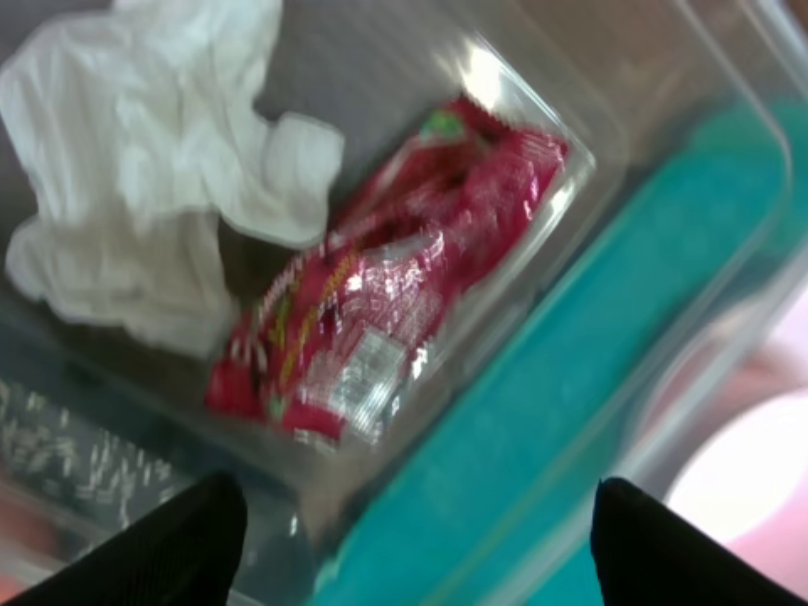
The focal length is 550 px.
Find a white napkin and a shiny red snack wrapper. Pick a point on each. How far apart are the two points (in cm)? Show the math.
White napkin: at (152, 152), depth ≈ 15.6 cm
Shiny red snack wrapper: at (324, 356), depth ≈ 19.9 cm
Gap across the image ≈ 7.5 cm
Depth gap = 19.9 − 15.6 = 4.3 cm
Distance = √(gap across the image² + depth gap²) = √(7.5² + 4.3²) = 8.6 cm
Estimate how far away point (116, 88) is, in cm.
14.9
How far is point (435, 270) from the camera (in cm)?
19.0
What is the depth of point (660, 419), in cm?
22.9
